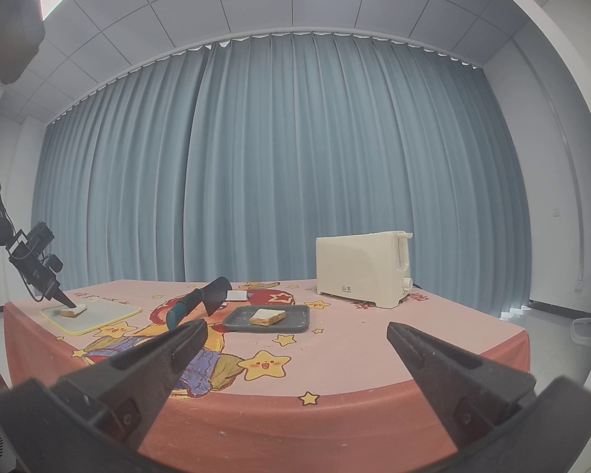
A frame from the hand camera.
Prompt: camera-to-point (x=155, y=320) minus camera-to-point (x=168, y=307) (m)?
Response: Approx. -0.09 meters.

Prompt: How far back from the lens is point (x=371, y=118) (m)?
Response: Approx. 1.25 meters.

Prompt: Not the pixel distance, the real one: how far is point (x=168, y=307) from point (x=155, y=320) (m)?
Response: Approx. 0.09 meters.

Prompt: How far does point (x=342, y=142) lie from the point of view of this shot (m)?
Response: Approx. 1.25 meters.

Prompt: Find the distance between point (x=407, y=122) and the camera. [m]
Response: Approx. 1.25 meters.

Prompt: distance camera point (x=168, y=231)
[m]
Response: Approx. 1.23 meters.

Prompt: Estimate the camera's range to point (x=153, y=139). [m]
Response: Approx. 1.27 meters.

